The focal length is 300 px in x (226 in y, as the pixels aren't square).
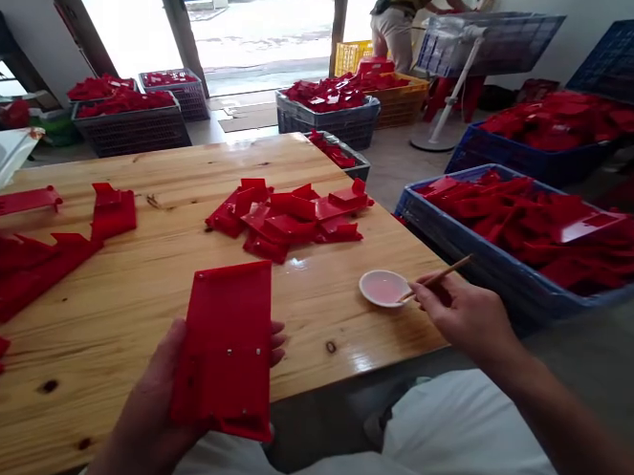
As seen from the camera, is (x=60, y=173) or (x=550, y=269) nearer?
(x=60, y=173)

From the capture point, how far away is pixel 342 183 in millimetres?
644

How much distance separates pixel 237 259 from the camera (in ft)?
1.580

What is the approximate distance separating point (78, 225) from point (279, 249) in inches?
15.31

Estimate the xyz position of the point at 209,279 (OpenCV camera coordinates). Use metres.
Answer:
(-0.104, 0.052, 0.283)

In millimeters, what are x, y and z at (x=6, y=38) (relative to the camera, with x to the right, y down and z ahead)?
(-2062, -1754, 1569)

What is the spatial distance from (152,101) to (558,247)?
7.292ft

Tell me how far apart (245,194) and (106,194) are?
28.8 centimetres

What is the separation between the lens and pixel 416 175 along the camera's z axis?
1812mm

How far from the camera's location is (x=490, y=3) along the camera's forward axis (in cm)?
224.9

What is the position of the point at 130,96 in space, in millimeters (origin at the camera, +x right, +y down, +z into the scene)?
(-1207, -1210, 1691)

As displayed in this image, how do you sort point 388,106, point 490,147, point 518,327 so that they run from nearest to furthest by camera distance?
point 518,327, point 490,147, point 388,106

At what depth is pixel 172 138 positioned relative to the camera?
1.970 meters

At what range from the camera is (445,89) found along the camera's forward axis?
2129mm

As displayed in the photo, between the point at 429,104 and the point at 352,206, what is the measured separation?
8.242ft

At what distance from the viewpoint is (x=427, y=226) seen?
1.143 meters

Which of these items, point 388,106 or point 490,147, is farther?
point 388,106

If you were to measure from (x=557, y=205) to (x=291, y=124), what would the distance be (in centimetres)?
162.8

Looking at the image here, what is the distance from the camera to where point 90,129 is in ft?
5.147

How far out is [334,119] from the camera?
174.4cm

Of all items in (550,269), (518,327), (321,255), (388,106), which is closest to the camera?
(321,255)

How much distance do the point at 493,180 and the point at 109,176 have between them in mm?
1337
